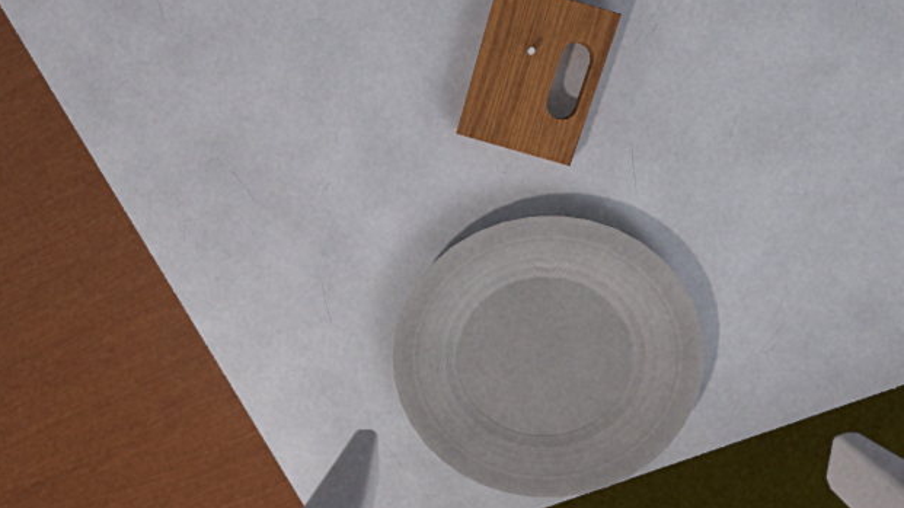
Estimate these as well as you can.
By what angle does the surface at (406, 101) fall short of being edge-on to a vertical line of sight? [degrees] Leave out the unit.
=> 90
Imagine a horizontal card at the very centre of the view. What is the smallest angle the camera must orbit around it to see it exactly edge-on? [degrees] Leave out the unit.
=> 74
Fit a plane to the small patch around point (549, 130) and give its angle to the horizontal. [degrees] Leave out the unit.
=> 0
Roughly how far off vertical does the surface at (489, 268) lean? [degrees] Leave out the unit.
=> 76
